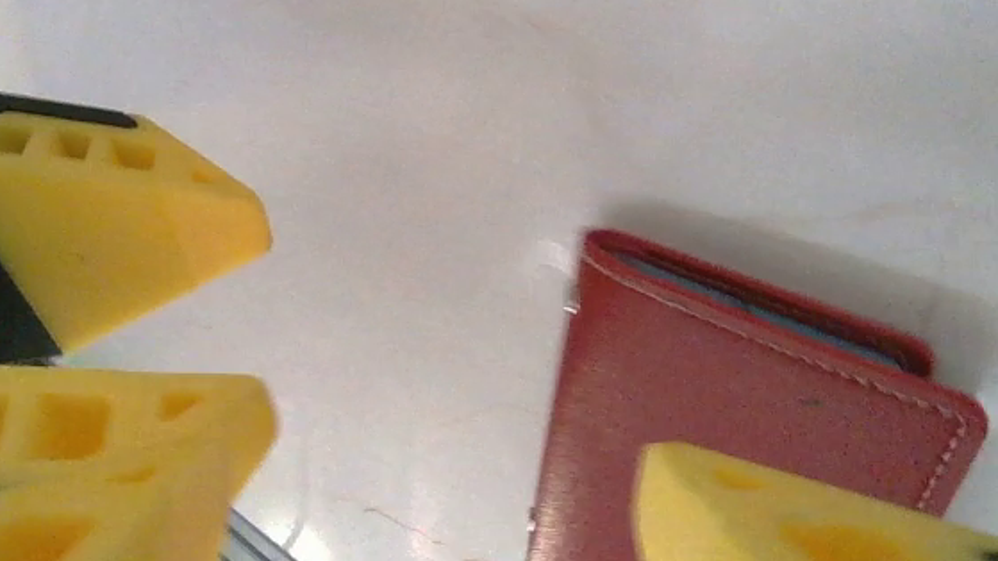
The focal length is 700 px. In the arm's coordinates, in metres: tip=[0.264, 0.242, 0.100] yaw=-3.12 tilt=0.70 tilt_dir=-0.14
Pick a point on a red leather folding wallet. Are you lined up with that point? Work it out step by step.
Red leather folding wallet: pixel (686, 351)
Spot straight below the gripper: (655, 288)
Offset right in the picture: about 0.008 m
Offset up in the picture: about -0.012 m
Picture right, in the arm's axes = (cos(yaw), sin(yaw)) = (cos(-3.12), sin(-3.12)) = (-1.000, -0.022)
Picture up, in the arm's axes = (-sin(yaw), cos(yaw)) = (0.022, -1.000)
Move = offset right * picture right + offset up * picture up = 0.008 * (-1.000, -0.022) + (-0.012) * (0.022, -1.000) = (-0.008, 0.012) m
New position = tip + move = (0.264, 0.242) + (-0.008, 0.012) = (0.256, 0.254) m
Distance to move = sqrt((-0.008)^2 + 0.012^2) = 0.014 m
Lined up (within 0.02 m)? 0.014 < 0.02, so yes
